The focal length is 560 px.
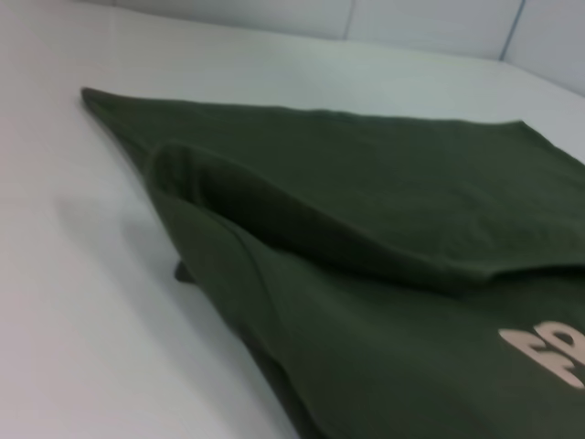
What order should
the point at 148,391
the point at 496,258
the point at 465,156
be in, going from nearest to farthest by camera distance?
the point at 148,391 < the point at 496,258 < the point at 465,156

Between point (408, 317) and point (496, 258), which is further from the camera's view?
point (496, 258)

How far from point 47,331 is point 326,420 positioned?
124 mm

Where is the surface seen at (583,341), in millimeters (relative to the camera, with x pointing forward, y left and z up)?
(315, -166, -66)

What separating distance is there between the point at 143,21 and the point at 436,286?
2.062ft

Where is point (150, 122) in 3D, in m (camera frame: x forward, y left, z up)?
(0.471, 0.115, 0.085)

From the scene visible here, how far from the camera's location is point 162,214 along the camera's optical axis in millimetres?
276

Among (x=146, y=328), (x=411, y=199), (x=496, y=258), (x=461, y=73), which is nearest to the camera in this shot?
(x=146, y=328)

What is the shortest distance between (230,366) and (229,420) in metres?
0.030

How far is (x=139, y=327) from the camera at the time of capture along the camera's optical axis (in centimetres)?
25.4

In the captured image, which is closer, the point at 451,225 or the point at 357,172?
the point at 451,225

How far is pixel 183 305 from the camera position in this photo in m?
0.274

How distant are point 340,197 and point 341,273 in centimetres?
11.3

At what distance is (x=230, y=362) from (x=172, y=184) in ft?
0.330

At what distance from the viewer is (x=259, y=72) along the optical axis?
0.686m

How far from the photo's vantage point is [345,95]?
0.680 m

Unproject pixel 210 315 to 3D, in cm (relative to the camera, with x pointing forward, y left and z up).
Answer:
(27.2, 3.7, -4.5)

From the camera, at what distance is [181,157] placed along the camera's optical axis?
29.2cm

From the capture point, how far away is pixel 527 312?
33.0cm

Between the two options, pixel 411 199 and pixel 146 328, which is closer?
pixel 146 328

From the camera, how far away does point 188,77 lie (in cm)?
61.2

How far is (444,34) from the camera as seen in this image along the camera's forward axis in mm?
1069

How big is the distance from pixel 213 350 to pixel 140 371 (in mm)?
34
